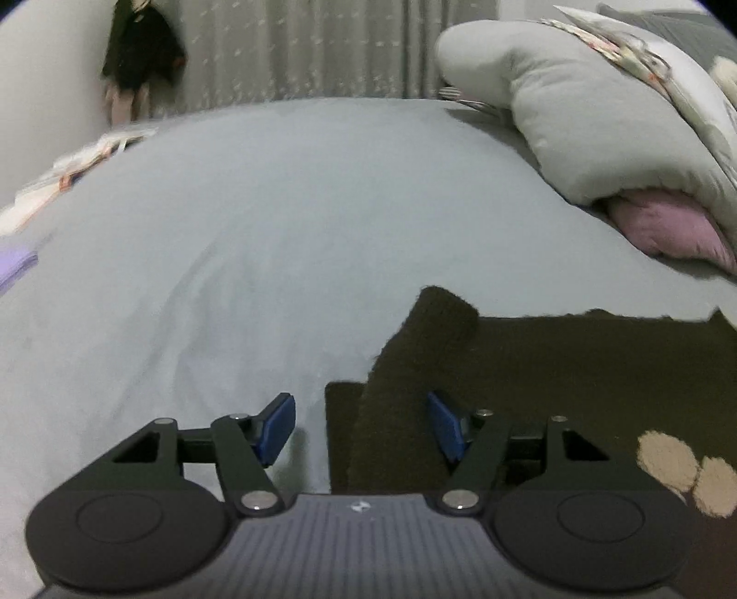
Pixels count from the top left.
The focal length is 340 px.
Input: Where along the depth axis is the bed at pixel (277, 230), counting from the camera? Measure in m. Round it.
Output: Approx. 0.31 m
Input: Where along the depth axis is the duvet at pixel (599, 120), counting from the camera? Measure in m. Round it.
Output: Approx. 0.31 m
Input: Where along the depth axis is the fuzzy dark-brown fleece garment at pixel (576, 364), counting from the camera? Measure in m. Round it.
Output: Approx. 0.16 m
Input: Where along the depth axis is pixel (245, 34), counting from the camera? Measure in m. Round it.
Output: Approx. 1.46 m
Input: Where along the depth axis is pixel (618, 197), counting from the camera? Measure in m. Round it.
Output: Approx. 0.35 m
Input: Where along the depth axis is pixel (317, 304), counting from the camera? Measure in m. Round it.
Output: Approx. 0.24 m
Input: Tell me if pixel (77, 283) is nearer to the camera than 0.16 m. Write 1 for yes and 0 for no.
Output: 0
